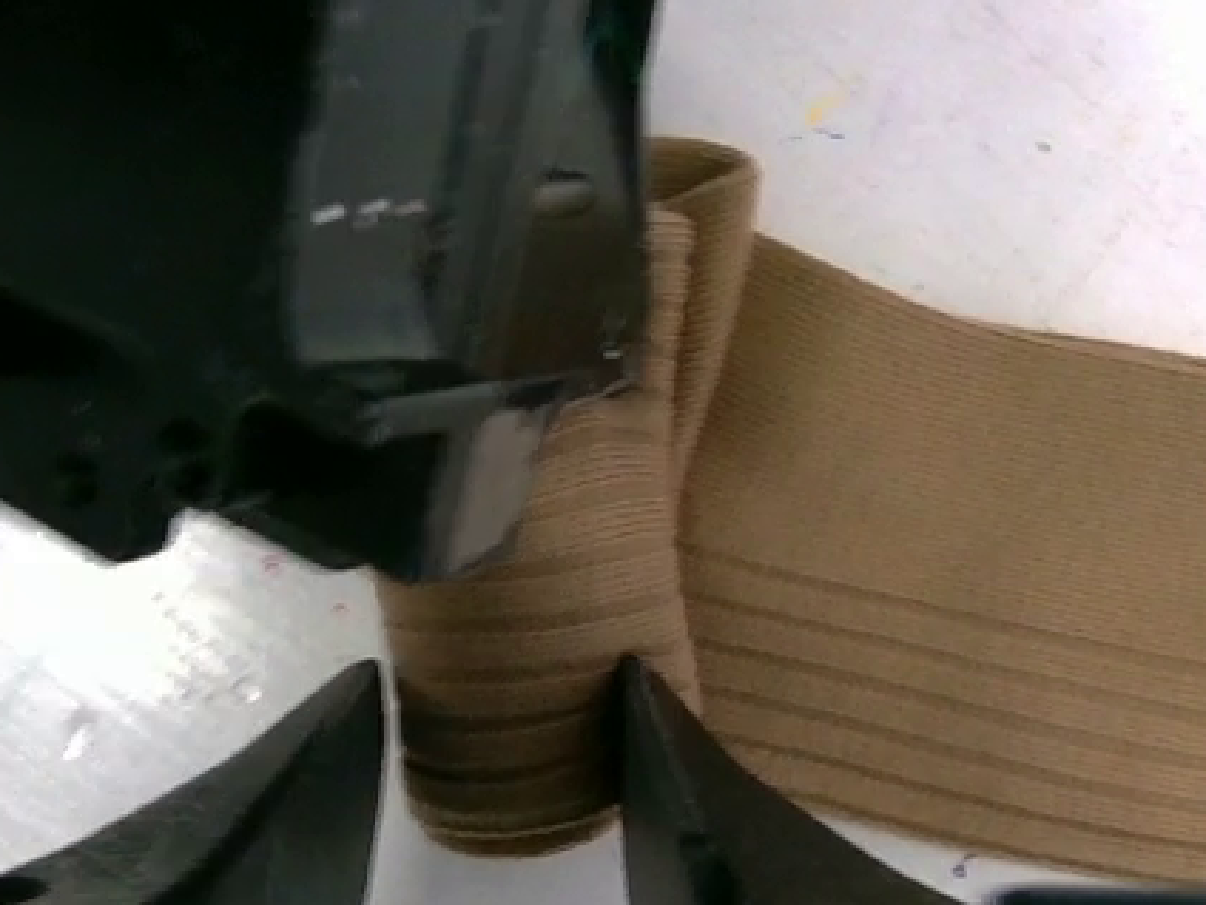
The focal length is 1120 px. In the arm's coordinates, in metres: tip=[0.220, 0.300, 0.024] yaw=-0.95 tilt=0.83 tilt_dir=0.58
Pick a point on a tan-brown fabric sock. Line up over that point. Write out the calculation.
Tan-brown fabric sock: pixel (1056, 599)
Going straight down, the gripper lands at: (498, 696)
Error right in the picture ≈ 0.084 m
Error up in the picture ≈ 0.011 m
Picture right, in the arm's axes = (cos(yaw), sin(yaw)) = (cos(-0.95), sin(-0.95)) = (0.582, -0.813)
Picture up, in the arm's axes = (-sin(yaw), cos(yaw)) = (0.813, 0.582)
Move = error right × picture right + error up × picture up = 0.084 × (0.582, -0.813) + 0.011 × (0.813, 0.582) = (0.058, -0.062) m
New position = tip + move = (0.220, 0.300) + (0.058, -0.062) = (0.278, 0.238) m
Distance to move = √(0.058² + (-0.062)²) = 0.085 m
Lined up before moving (within 0.02 m)? 0.085 ≥ 0.02, so no
